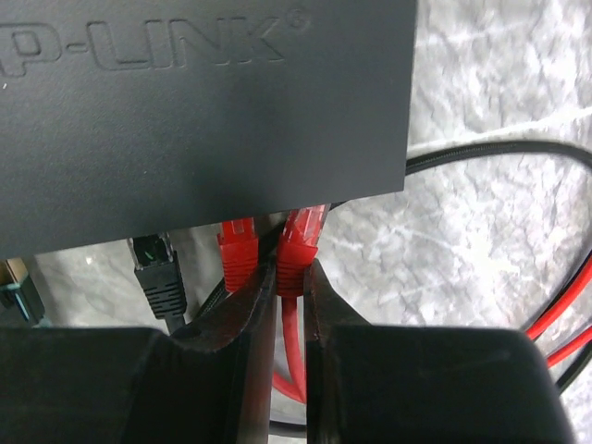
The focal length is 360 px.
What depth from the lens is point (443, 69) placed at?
0.459ft

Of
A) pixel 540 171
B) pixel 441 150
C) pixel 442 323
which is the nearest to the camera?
pixel 441 150

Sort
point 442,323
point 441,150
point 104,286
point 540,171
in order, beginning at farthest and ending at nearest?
point 442,323 > point 540,171 > point 441,150 > point 104,286

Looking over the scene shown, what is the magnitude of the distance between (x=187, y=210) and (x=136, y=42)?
4.5cm

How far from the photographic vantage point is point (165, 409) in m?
0.040

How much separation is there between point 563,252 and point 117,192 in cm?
23.3

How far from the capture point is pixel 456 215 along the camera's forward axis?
0.565 feet

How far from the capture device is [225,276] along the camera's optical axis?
0.428 feet

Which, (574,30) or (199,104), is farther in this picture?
(574,30)

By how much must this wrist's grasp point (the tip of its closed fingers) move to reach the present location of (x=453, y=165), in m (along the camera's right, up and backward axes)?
(0.072, 0.043, -0.010)

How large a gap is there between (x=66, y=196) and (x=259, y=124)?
5.4 centimetres

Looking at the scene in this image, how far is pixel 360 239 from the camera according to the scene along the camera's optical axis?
0.161m

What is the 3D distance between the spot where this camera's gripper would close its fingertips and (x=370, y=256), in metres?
0.040

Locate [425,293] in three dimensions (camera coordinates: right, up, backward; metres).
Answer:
(0.063, -0.038, -0.188)

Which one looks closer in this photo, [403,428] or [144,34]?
[403,428]

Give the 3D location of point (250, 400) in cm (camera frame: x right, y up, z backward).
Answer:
(-1.1, -3.7, -7.5)

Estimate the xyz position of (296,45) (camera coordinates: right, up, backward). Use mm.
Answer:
(-2, 46, -96)

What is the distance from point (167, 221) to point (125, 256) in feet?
0.126

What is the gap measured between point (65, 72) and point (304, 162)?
0.210 ft

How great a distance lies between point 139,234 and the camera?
0.344 feet

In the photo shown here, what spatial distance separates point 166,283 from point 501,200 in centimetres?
15.7

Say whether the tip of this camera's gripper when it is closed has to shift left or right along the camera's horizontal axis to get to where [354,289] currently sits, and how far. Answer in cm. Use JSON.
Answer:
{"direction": "right", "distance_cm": 3.0}

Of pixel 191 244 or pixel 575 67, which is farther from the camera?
pixel 575 67

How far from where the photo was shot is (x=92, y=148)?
0.298 ft

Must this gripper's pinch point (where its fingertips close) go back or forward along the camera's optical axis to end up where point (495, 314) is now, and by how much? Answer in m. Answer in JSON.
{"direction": "forward", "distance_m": 0.065}

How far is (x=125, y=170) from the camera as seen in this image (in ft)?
0.313

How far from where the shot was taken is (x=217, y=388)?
2.17 inches
